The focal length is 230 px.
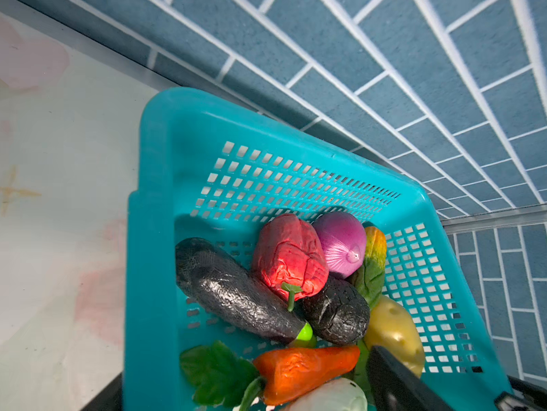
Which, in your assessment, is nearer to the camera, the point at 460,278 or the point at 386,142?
the point at 460,278

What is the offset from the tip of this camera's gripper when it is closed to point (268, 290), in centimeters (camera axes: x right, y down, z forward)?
(0.1, 0.6, 9.0)

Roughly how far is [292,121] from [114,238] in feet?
0.781

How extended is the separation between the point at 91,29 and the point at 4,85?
90 mm

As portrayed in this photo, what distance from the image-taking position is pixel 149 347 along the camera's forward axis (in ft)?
0.231

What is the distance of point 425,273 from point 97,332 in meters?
0.345

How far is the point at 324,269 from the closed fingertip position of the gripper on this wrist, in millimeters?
119

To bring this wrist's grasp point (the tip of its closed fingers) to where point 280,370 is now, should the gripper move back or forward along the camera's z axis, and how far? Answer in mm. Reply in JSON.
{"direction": "forward", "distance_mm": 53}

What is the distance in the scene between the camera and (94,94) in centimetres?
19.1

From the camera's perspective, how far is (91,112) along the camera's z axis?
7.33 inches

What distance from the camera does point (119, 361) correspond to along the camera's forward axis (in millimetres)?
156

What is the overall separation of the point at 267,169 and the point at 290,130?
32 mm

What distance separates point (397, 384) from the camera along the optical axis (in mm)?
70

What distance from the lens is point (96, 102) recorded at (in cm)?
19.0

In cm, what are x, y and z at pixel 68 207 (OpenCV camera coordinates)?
(-15.0, 0.1, 16.1)

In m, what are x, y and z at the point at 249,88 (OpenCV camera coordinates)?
(-0.028, -0.120, 0.265)

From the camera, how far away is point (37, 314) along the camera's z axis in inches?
5.41

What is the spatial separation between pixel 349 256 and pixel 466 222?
0.576 metres

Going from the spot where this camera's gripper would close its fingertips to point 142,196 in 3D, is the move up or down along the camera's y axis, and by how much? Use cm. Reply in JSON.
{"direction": "up", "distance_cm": 6.1}

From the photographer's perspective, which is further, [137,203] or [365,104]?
[365,104]

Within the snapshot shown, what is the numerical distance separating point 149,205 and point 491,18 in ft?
0.889

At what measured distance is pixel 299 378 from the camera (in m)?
0.149

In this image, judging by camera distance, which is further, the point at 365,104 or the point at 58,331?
the point at 365,104

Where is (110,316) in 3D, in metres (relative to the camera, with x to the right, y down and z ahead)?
(-0.121, 0.077, 0.159)

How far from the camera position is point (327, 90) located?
26.2 centimetres

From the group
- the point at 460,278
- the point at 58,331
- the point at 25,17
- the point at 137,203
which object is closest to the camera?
the point at 137,203

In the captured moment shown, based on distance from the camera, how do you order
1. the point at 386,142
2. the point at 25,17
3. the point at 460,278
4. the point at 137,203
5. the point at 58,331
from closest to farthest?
the point at 137,203
the point at 58,331
the point at 25,17
the point at 460,278
the point at 386,142
